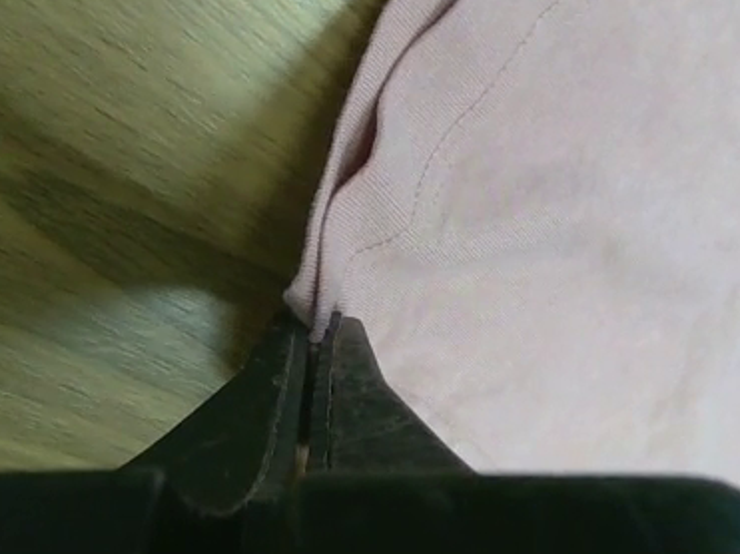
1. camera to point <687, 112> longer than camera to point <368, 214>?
yes
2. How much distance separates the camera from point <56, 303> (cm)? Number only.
13.7
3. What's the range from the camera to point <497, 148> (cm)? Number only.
16.5
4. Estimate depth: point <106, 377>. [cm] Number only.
15.0
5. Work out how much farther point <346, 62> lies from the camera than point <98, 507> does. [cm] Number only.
10.5
